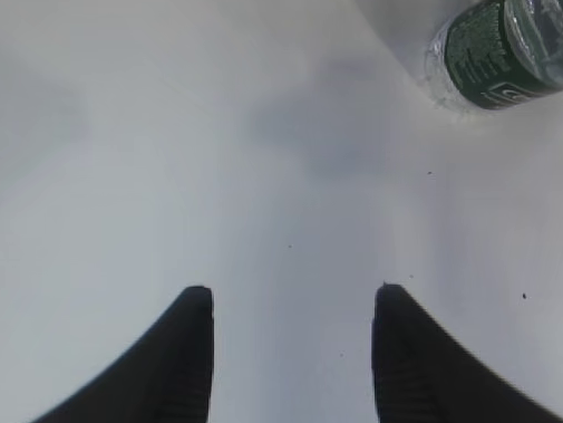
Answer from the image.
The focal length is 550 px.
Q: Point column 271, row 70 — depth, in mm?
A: ~306 millimetres
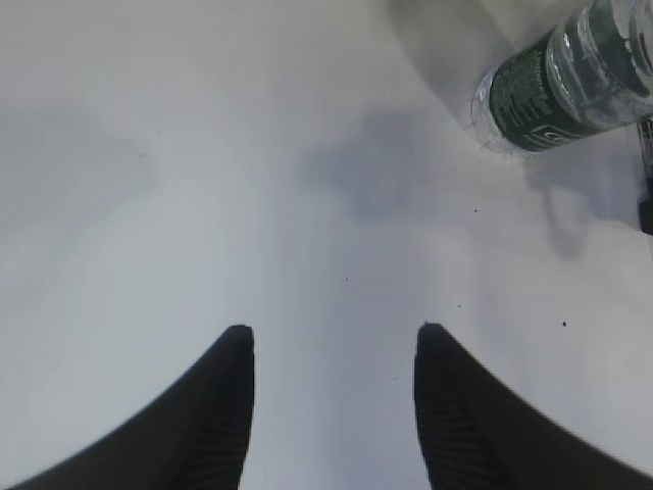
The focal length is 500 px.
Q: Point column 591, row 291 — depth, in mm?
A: ~333 millimetres
